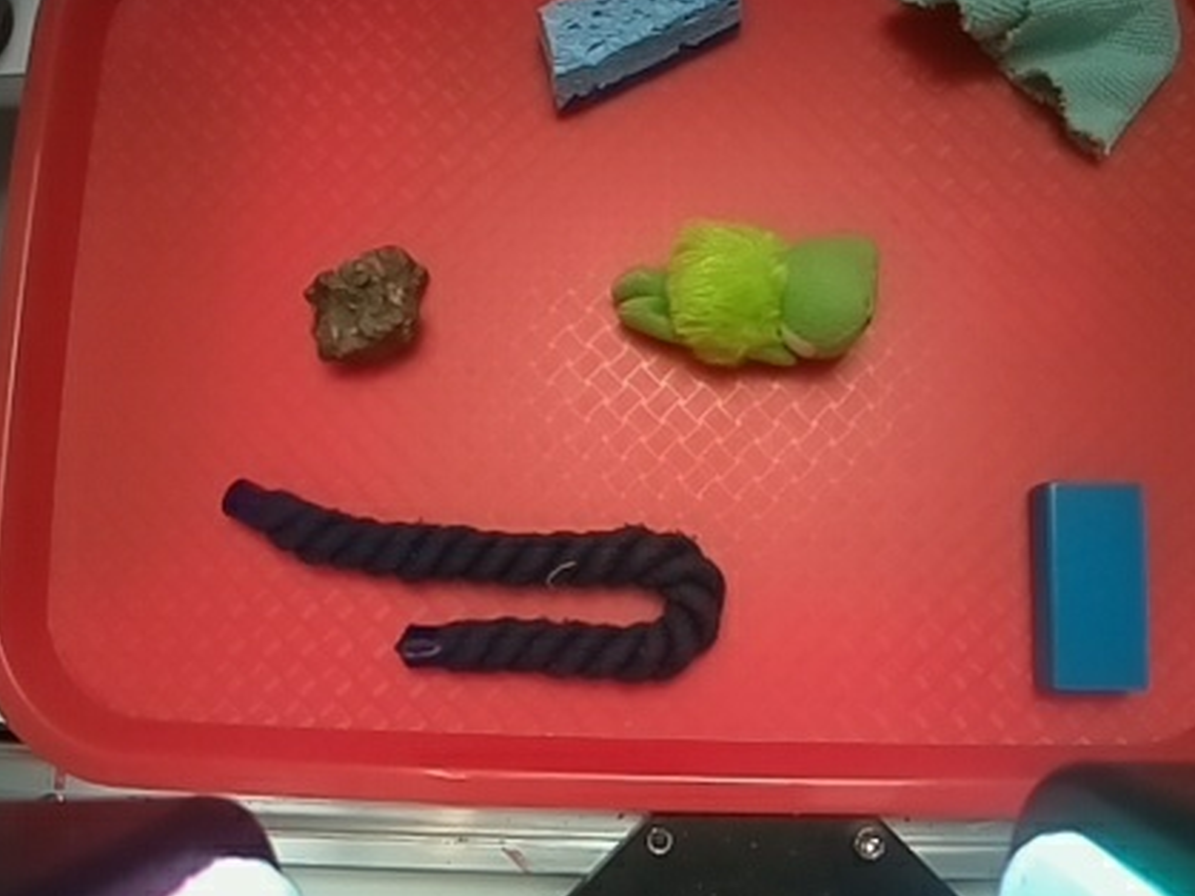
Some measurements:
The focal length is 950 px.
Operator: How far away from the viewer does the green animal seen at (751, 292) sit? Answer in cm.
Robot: 26.9 cm
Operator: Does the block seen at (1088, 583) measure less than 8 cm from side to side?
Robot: yes
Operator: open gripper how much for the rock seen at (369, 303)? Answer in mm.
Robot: 34 mm
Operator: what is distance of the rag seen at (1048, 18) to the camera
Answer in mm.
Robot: 279 mm
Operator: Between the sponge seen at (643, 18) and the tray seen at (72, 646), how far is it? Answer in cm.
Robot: 27.1 cm
